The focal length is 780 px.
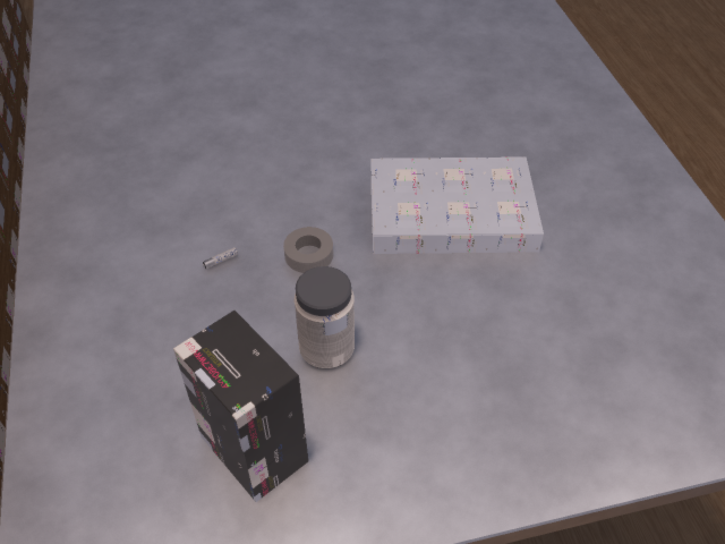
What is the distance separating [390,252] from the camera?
976 mm

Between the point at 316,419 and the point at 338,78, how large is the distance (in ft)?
1.995

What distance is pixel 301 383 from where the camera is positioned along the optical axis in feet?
2.795

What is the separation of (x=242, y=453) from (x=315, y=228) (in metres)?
0.365

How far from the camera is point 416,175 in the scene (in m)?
1.025

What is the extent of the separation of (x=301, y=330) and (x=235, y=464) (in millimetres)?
157

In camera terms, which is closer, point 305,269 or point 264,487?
point 264,487

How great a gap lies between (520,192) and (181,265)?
0.440m

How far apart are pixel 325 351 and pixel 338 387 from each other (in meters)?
0.045

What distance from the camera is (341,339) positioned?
0.827 meters

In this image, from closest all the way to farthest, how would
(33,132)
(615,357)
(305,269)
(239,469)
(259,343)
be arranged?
(259,343) → (239,469) → (615,357) → (305,269) → (33,132)

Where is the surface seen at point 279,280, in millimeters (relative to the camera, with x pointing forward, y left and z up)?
(949, 101, -10)

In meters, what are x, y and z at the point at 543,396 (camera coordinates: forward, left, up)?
(0.841, -0.195, -0.134)

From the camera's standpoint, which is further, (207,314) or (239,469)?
(207,314)

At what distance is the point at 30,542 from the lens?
2.416 ft

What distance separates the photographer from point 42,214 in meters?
1.024

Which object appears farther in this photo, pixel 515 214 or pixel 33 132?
pixel 33 132

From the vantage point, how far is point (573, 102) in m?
1.181

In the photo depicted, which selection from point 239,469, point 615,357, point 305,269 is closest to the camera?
point 239,469

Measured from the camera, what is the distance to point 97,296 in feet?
3.061

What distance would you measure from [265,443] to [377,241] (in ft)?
1.113

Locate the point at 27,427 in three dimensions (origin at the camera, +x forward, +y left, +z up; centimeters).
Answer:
(81.7, 35.1, -16.3)

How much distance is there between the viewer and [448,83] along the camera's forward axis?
1213 millimetres
